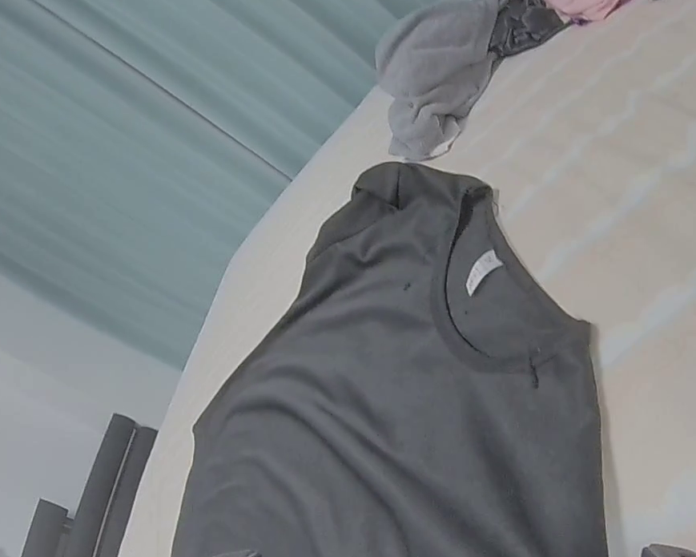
Need the closer of point x=429, y=159 and point x=487, y=184 to the camera.
(A) point x=487, y=184
(B) point x=429, y=159
Answer:
A
Is point x=255, y=123 out past 290 cm from the camera?
(A) Yes
(B) No
Answer:
B
How far off is point x=537, y=93 from whoever took this picture?
(A) 57.1 cm
(B) 36.5 cm
Answer:
B
Between point x=93, y=104 and point x=537, y=93, what's the distance?
(A) 91.1 cm
(B) 42.2 cm
(C) 196.6 cm
Answer:
C
At what distance from the camera does point x=672, y=42 appear?
(A) 11.1 cm
(B) 51.9 cm
(C) 24.0 cm
Answer:
C
